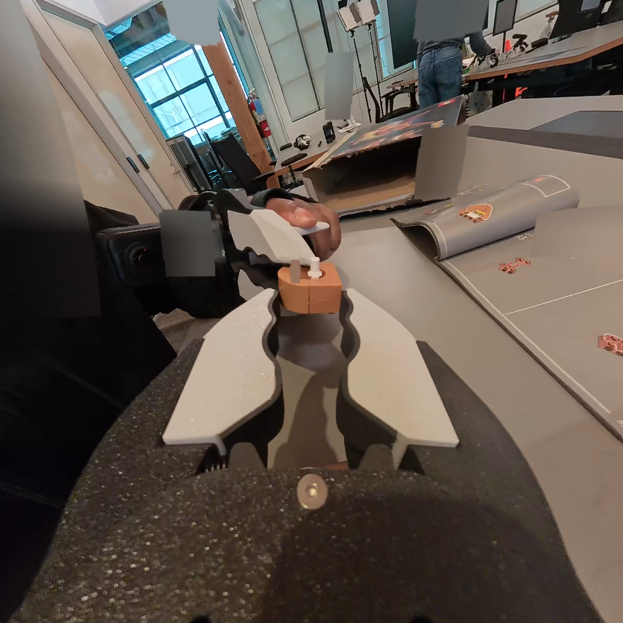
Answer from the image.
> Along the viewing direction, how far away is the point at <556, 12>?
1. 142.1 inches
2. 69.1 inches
1.
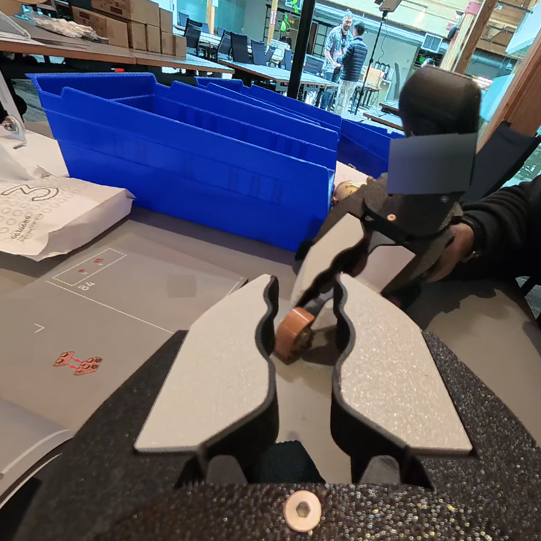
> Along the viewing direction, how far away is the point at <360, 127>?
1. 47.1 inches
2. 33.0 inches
2.
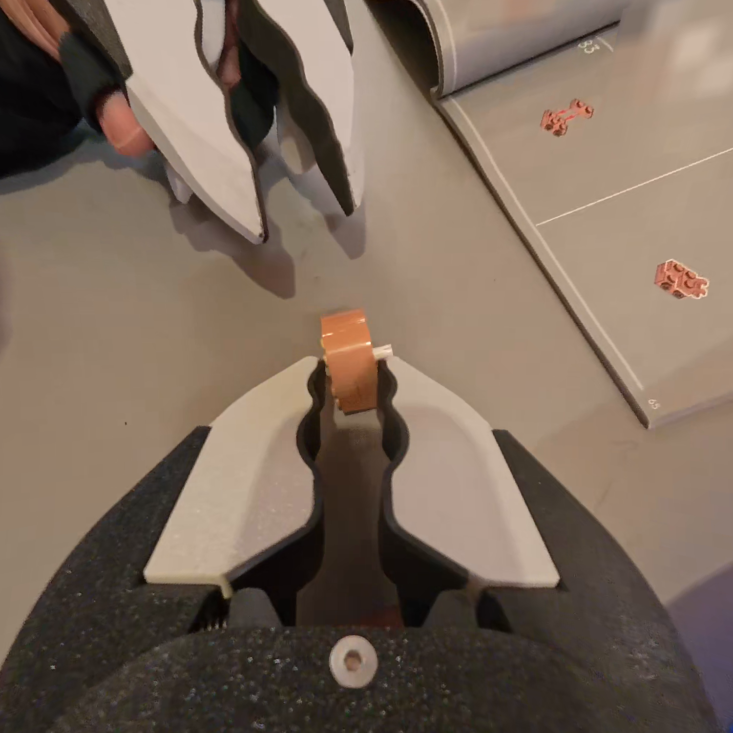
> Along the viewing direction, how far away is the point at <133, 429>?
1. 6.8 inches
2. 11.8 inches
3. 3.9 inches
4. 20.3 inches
1.
